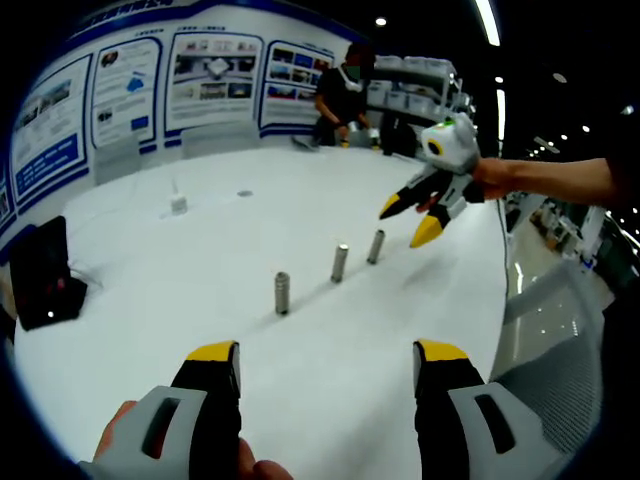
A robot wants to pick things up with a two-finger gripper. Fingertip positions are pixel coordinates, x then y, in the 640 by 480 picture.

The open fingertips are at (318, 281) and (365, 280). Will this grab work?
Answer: No

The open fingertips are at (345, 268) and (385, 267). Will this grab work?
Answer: No

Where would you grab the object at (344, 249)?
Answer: [[316, 266], [358, 263]]

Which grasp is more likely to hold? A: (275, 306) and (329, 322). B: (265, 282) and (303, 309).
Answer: B

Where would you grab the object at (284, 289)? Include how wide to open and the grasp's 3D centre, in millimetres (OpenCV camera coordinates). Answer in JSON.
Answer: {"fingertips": [[271, 313], [291, 281]], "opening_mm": 50, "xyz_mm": [-43, 55, 217]}

